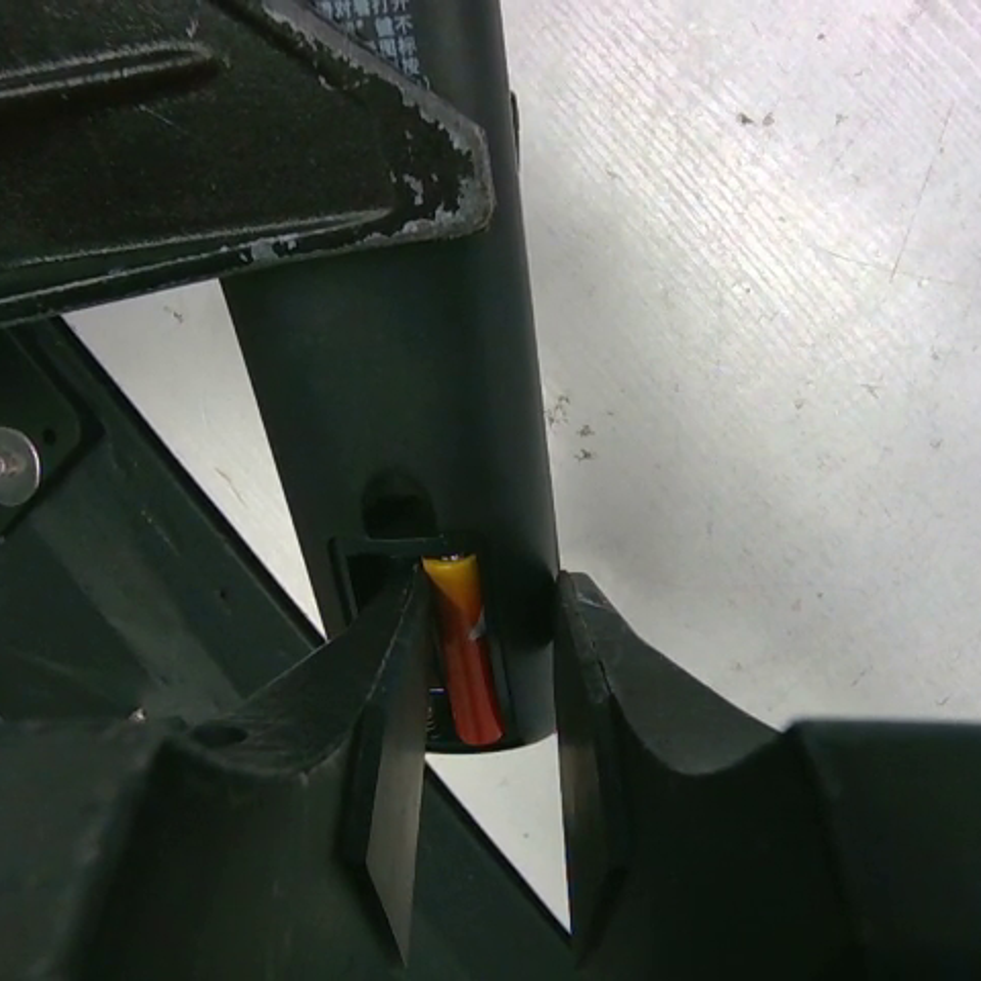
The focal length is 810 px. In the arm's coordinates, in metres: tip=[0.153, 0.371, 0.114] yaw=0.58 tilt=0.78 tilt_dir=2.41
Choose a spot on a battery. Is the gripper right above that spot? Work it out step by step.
Battery: at (456, 577)
Going straight down, the gripper lands at: (493, 589)
Gap right in the picture ≈ -0.003 m
Gap up in the picture ≈ 0.005 m
Picture right, in the arm's axes = (cos(yaw), sin(yaw)) = (cos(0.58), sin(0.58)) = (0.836, 0.548)
Picture up, in the arm's axes = (-sin(yaw), cos(yaw)) = (-0.548, 0.836)
Move = gap right * picture right + gap up * picture up = -0.003 * (0.836, 0.548) + 0.005 * (-0.548, 0.836) = (-0.005, 0.003) m
Target = tip + move = (0.153, 0.371) + (-0.005, 0.003) = (0.148, 0.374) m
Distance to move = sqrt((-0.005)^2 + 0.003^2) = 0.006 m
Lined up (within 0.02 m)? 0.006 < 0.02, so yes
